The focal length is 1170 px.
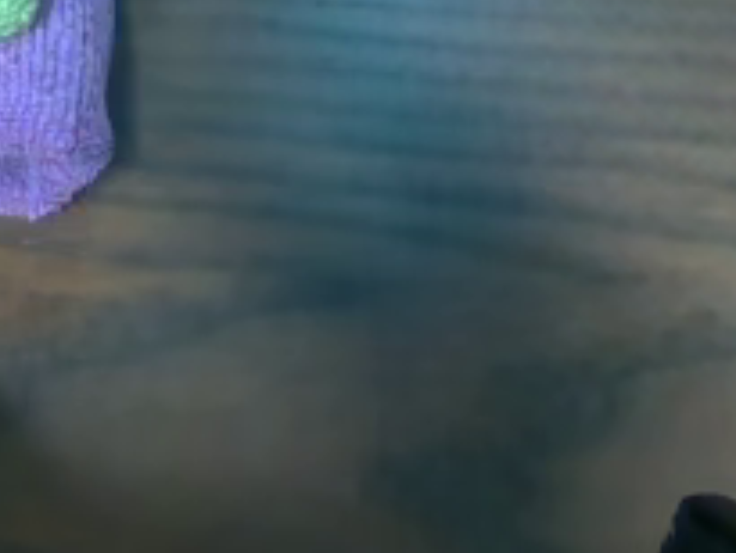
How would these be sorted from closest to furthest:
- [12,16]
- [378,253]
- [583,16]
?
[12,16]
[378,253]
[583,16]

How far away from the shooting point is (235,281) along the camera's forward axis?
0.192m

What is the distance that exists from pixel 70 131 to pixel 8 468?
53 mm

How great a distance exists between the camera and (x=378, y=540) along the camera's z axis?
18.2cm

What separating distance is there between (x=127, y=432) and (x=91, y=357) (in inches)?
0.52

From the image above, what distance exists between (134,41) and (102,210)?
0.109 ft

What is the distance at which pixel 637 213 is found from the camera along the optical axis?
0.208 meters

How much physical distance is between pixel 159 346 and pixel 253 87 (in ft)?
0.163

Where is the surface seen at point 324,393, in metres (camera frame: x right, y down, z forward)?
(-0.008, 0.018, 0.188)

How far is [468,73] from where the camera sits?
212 millimetres

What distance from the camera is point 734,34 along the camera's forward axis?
0.224 meters

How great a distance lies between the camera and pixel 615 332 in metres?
0.200

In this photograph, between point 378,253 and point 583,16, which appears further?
point 583,16

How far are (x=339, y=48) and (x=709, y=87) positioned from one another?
64mm

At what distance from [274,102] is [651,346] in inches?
2.83

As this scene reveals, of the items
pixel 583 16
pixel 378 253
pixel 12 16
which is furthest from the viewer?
pixel 583 16

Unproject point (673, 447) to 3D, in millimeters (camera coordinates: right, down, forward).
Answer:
(44, 25, 196)

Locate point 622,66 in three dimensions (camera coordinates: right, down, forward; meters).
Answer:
(0.043, -0.038, 0.218)

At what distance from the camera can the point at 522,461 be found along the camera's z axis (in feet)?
0.625

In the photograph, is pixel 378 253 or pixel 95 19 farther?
pixel 378 253

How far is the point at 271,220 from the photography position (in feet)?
0.645

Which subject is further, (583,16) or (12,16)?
(583,16)

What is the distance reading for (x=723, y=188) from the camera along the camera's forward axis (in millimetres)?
212
